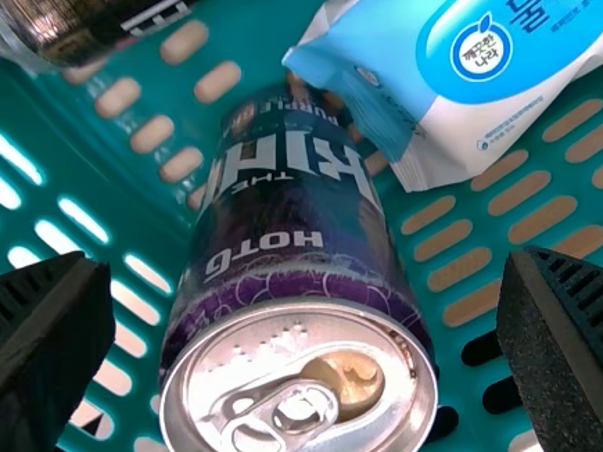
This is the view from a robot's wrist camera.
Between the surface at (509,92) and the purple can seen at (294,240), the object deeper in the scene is the surface at (509,92).
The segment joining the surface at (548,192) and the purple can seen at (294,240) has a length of 11.8 cm.
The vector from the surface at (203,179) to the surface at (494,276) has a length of 13.4 cm.
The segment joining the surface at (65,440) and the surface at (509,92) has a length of 17.9 cm.
